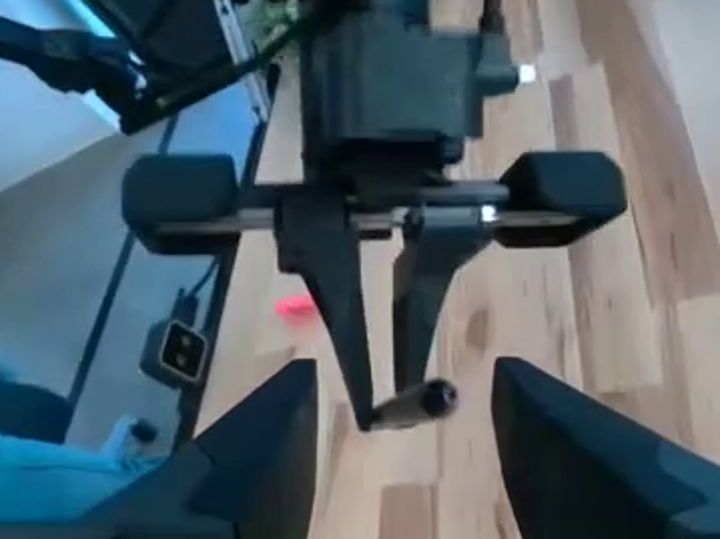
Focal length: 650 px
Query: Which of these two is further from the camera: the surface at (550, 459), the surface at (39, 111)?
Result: surface at (39, 111)
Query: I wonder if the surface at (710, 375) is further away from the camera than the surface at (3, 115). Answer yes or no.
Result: no
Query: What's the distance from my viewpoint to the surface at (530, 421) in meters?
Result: 0.09
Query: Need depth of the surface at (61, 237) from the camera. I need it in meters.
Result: 2.93
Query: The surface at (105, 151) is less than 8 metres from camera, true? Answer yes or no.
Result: yes
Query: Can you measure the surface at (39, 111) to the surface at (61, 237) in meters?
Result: 0.75
